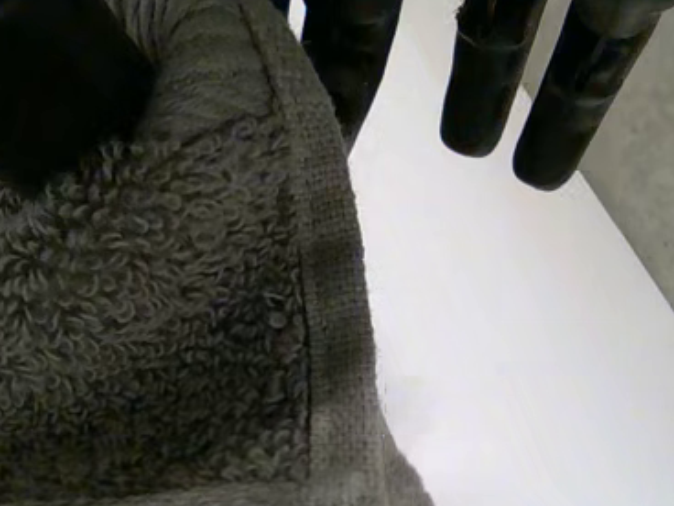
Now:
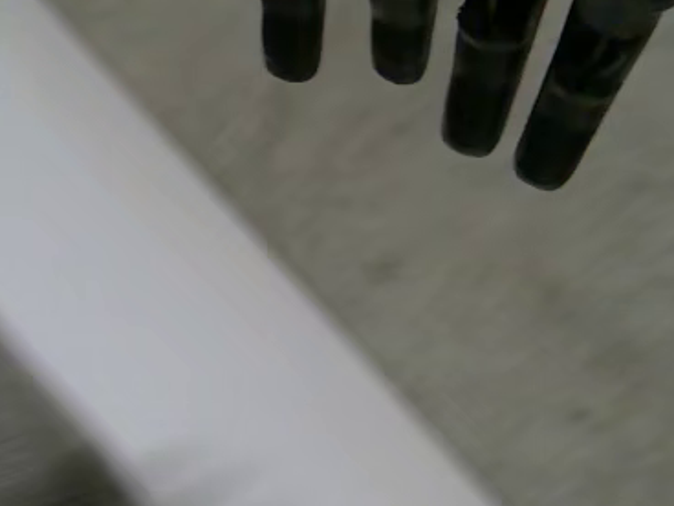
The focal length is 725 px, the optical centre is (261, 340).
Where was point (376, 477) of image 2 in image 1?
out of view
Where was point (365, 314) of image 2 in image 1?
out of view
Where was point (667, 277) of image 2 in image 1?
out of view
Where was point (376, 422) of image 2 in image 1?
out of view
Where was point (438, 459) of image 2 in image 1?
out of view
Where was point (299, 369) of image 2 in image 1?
[609, 311]
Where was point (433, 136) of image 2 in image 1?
out of view
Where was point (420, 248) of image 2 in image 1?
out of view
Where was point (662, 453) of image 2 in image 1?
out of view
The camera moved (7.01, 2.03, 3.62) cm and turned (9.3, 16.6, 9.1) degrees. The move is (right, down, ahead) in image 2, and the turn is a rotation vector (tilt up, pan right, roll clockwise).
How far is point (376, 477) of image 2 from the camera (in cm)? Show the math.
Match in image 1: out of view, so can't triangulate
Depth: about 52.8 cm
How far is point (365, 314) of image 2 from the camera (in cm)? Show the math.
Match in image 1: out of view, so can't triangulate
Depth: about 66.1 cm
